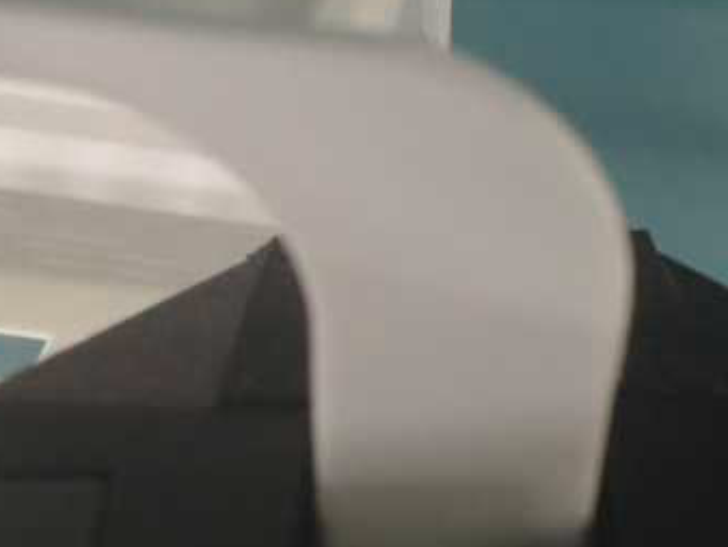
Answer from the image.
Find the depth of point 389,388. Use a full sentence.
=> The z-distance from the camera to point 389,388 is 8.9 centimeters.
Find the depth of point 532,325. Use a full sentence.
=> The z-distance from the camera to point 532,325 is 8.5 centimeters.
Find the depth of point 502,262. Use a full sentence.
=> The z-distance from the camera to point 502,262 is 8.4 centimeters.
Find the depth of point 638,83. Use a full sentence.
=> The z-distance from the camera to point 638,83 is 52.8 centimeters.
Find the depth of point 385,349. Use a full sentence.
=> The z-distance from the camera to point 385,349 is 8.8 centimeters.
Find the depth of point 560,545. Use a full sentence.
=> The z-distance from the camera to point 560,545 is 9.2 centimeters.
